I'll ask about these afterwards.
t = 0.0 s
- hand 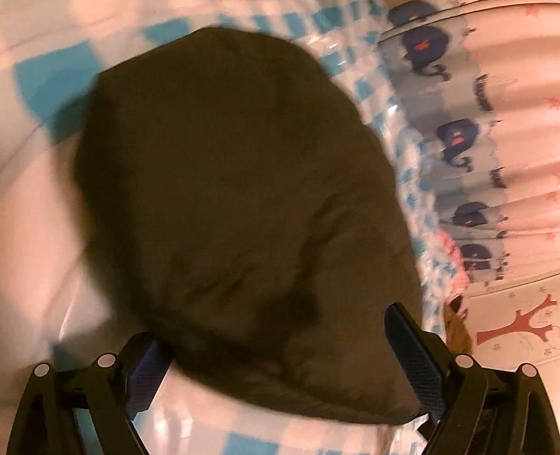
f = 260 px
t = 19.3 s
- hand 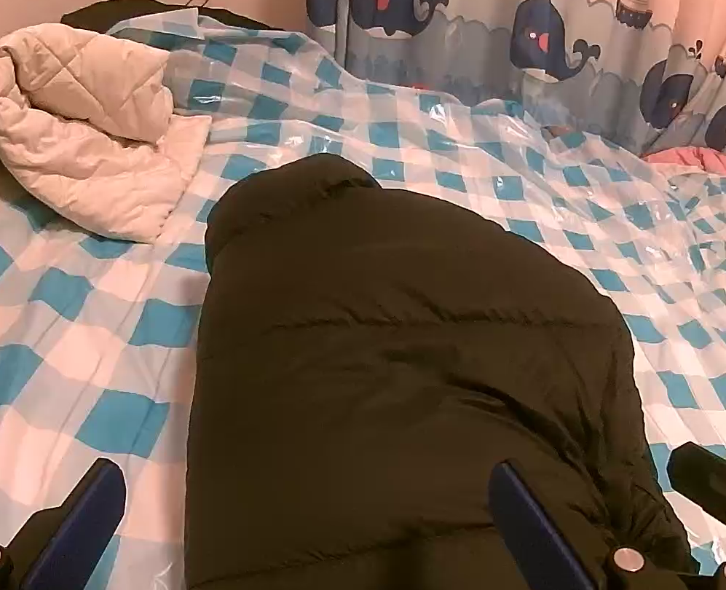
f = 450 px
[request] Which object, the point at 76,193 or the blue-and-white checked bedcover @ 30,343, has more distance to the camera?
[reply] The point at 76,193.
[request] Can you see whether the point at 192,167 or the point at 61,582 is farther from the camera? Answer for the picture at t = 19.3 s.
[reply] The point at 192,167.
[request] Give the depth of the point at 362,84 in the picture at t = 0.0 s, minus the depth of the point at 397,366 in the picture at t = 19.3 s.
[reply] 39.6 centimeters.
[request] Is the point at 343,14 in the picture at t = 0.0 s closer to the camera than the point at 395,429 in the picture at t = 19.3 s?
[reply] No.
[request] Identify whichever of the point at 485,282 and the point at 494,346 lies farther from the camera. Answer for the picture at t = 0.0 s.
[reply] The point at 485,282.
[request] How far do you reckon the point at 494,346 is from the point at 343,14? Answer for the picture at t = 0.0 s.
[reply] ~172.0 centimeters.
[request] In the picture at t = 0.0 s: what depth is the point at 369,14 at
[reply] ~49.8 centimeters.
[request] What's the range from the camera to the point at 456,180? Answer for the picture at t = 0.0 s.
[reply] ~98.9 centimeters.
